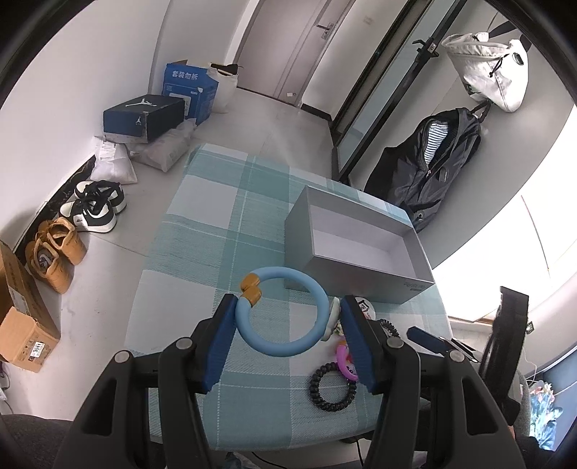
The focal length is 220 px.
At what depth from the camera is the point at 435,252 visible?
1.763 feet

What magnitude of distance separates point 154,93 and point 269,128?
864 mm

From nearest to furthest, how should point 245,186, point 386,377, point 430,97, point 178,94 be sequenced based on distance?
point 386,377
point 245,186
point 430,97
point 178,94

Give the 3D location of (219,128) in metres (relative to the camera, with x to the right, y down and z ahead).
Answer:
(-0.439, -0.745, 1.219)

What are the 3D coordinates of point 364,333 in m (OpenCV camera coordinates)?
(0.031, 0.036, 0.082)

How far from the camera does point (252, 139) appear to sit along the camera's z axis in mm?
1277

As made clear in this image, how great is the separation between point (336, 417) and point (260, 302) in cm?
13.8

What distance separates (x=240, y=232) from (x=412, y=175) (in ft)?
1.644

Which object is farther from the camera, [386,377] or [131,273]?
[131,273]

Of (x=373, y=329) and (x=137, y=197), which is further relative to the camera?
(x=137, y=197)

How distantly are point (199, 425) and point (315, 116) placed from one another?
8.441ft

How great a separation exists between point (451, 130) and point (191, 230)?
634mm

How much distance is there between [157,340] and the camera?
146 mm

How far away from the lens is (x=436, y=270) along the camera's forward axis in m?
0.529

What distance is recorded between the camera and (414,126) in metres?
0.711

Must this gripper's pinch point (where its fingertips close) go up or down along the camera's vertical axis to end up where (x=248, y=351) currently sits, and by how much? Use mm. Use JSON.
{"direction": "down", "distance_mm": 56}

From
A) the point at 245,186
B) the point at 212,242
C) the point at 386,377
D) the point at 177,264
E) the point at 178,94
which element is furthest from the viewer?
the point at 178,94

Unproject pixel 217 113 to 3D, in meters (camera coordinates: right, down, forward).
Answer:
(-0.511, -0.957, 1.343)

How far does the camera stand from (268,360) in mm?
177

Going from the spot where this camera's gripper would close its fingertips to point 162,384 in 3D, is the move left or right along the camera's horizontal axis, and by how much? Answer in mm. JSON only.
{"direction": "left", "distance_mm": 39}

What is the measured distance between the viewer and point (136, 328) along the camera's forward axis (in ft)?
0.466

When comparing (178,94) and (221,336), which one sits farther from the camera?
(178,94)

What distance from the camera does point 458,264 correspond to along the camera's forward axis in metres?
0.503

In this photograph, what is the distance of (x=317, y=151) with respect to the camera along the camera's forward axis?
1513 mm

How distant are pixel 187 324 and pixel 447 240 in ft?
2.052

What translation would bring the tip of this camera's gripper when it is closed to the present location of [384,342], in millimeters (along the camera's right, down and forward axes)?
(38, 3, -55)

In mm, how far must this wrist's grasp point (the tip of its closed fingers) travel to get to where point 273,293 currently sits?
91
